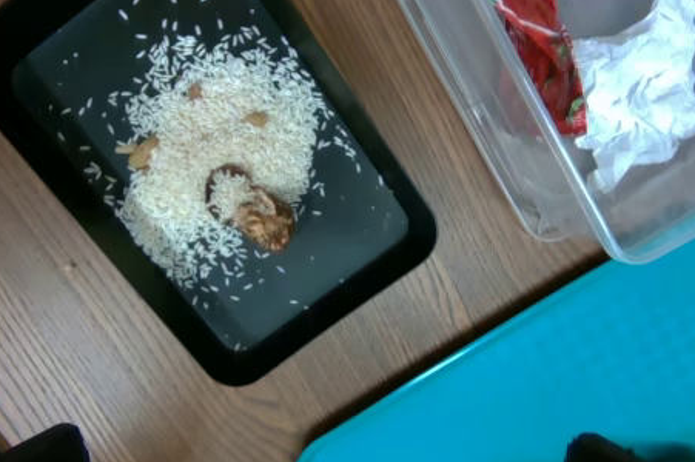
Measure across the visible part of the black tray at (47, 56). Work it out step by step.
Physical size ≈ 20.0 cm
Opposite edges: (90, 235), (317, 43)
Apparent size = √((317 − 90)² + (235 − 43)²) = 297 px
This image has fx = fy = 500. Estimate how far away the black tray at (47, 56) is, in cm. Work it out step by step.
Depth = focal length × physical size ÷ apparent size = 500 × 20.0 ÷ 297 = 33.7 cm
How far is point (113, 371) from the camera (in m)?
0.37
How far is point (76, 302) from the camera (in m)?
0.36
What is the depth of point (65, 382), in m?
0.37
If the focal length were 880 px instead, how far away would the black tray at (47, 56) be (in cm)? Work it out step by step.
Depth = focal length × physical size ÷ apparent size = 880 × 20.0 ÷ 297 = 59.3 cm
